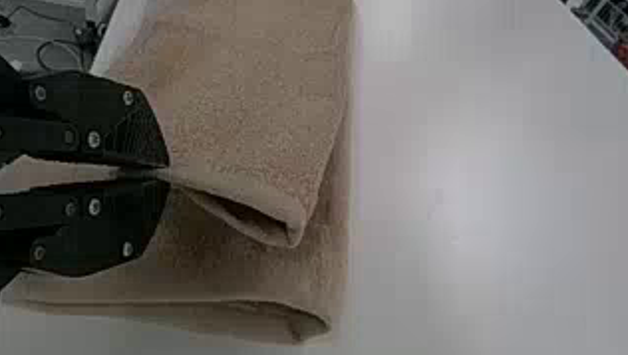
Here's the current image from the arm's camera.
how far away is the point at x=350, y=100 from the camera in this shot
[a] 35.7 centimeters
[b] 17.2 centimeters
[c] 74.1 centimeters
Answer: [a]
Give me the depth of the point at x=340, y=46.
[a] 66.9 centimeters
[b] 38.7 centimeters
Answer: [b]
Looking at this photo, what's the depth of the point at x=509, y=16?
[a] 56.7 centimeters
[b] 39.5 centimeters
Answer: [a]
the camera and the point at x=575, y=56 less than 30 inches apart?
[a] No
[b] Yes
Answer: [b]
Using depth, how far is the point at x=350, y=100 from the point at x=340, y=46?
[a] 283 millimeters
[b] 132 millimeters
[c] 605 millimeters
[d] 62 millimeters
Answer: [d]
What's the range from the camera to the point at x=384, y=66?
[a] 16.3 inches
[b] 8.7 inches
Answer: [a]
